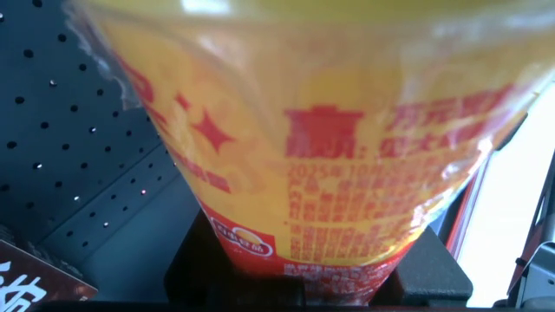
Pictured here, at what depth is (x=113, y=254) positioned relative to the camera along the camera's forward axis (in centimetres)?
31.9

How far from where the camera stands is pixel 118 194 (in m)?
0.299

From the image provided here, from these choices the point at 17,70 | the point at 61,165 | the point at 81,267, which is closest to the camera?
the point at 17,70

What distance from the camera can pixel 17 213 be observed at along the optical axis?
229 millimetres

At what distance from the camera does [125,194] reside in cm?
30.6

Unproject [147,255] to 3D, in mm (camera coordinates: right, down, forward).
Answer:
(-166, 122, 360)

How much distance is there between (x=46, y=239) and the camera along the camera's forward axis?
25.4cm

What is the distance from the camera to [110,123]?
26.6 centimetres

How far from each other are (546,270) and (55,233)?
583 millimetres

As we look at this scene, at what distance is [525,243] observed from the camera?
1.356ft

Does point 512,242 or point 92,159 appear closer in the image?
point 92,159

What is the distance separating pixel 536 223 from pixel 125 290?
0.586m

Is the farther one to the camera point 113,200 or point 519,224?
point 519,224

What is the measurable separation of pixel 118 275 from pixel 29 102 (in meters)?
0.218

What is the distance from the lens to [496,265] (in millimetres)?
394

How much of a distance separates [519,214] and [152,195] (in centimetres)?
53.5

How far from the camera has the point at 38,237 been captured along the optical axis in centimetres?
24.7

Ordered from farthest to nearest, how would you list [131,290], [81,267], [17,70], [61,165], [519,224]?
[519,224] > [131,290] > [81,267] > [61,165] > [17,70]

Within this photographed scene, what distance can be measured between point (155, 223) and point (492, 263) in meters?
0.466

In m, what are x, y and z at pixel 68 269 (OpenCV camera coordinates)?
(-0.187, 0.098, 0.249)

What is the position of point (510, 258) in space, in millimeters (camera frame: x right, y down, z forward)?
(336, 142, 401)

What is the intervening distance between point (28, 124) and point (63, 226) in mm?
103

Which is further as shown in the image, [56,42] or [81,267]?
[81,267]
